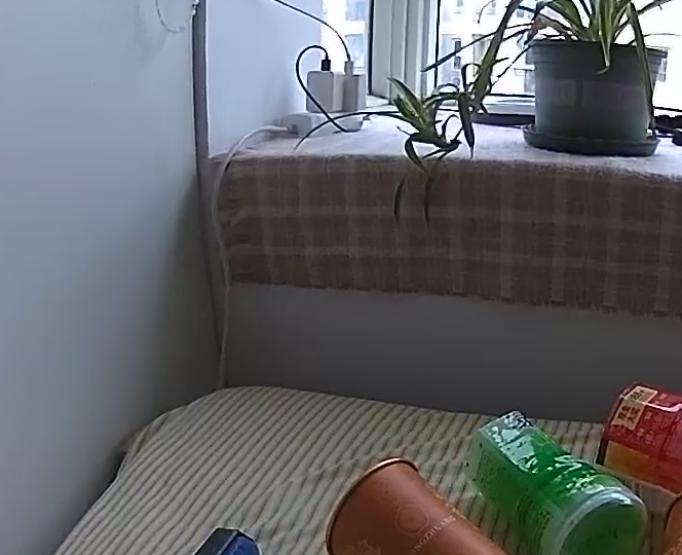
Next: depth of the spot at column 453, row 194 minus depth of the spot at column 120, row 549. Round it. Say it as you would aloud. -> Eighteen centimetres
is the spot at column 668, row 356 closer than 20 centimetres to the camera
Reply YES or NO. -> NO
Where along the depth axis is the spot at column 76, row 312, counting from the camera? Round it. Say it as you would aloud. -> Forty-nine centimetres
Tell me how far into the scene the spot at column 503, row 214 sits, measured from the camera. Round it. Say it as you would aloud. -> Fifty-four centimetres
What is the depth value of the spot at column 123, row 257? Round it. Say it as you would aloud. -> Fifty-five centimetres
